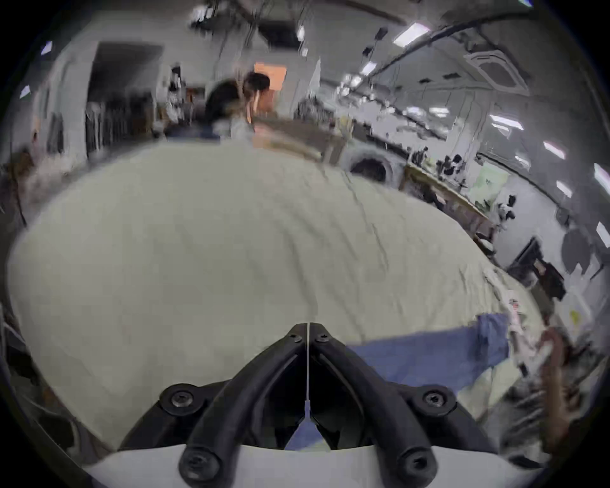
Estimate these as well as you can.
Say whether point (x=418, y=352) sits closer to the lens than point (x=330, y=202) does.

Yes

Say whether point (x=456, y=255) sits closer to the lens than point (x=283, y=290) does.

No

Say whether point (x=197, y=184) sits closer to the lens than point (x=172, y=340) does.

No

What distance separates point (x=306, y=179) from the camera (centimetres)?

Roughly 62.0 cm from the viewpoint.

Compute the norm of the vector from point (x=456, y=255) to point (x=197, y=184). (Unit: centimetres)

92.9 cm or so.

